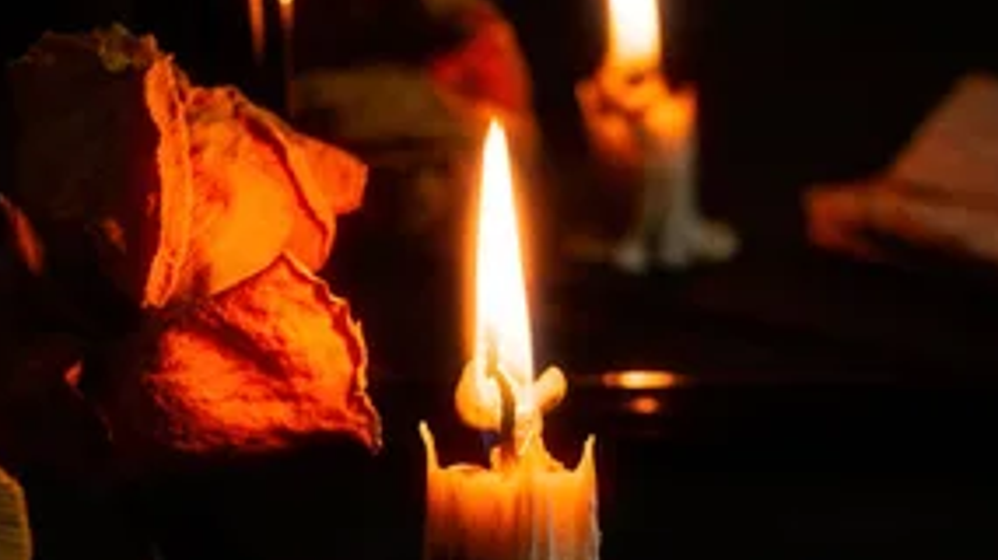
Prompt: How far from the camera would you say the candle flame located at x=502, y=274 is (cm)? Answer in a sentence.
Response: It's 48.6 cm away.

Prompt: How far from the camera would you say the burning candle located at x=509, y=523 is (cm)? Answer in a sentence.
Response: It's 48.3 cm away.

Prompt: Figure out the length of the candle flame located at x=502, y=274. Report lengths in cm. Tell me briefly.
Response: close to 3.5 cm

